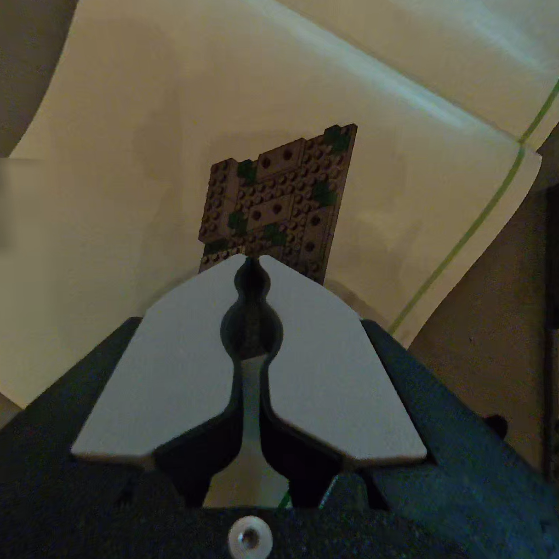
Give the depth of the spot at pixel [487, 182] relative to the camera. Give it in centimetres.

13.6 centimetres

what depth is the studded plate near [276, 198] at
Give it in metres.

0.135 metres

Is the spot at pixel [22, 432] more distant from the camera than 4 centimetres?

Yep

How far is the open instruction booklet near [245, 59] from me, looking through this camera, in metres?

0.135 metres

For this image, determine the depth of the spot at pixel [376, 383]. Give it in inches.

3.1 inches

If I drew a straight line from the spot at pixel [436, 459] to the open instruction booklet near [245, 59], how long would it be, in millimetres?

137 millimetres

